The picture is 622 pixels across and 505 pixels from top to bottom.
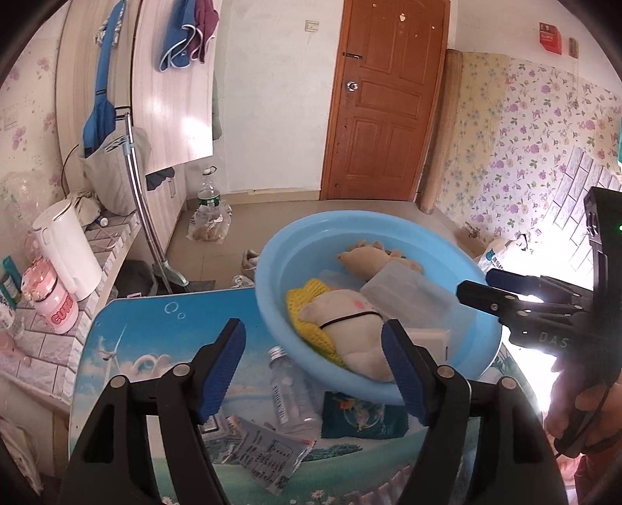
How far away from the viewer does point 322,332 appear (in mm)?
154

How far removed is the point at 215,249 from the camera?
4.017ft

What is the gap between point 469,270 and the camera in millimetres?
247

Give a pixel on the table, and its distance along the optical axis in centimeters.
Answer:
(128, 342), 21.9 centimeters

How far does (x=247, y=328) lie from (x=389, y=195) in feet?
6.24

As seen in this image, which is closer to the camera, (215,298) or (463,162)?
(215,298)

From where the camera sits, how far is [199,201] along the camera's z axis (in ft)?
4.67

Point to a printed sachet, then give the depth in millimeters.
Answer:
(268,455), 140 millimeters

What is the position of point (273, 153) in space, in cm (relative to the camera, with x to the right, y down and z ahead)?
(-25.8, -71.2, 147.7)

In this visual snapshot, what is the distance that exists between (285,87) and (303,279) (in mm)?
1441

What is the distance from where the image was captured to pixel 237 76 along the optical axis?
1.07 metres

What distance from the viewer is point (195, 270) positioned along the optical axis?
1086 mm

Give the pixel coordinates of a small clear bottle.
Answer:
(290, 392)

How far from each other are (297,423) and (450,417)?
14.9cm

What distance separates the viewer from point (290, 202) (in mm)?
1711

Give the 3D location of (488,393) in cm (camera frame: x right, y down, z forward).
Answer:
(6.1, 4.6, 5.6)

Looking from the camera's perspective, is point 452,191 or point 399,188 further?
point 399,188

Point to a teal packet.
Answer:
(364,418)

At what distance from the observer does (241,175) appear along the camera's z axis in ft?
4.98

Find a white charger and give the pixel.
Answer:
(432, 344)

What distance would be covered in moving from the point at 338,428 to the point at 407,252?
0.781 feet

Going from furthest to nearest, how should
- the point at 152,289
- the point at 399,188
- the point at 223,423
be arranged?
the point at 399,188, the point at 152,289, the point at 223,423
